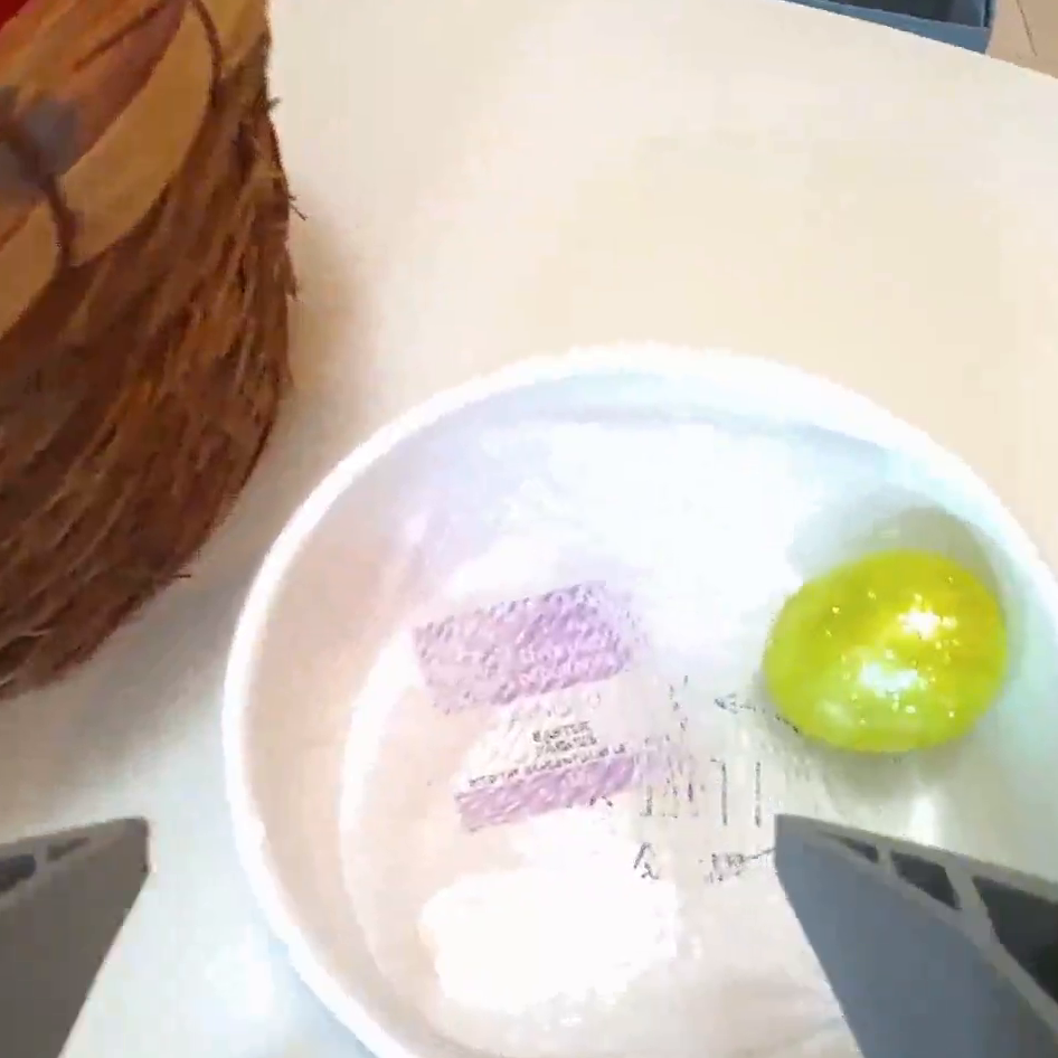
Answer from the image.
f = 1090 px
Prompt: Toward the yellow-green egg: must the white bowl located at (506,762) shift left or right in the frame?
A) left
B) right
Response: B) right

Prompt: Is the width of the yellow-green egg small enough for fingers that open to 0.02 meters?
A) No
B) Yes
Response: A) No

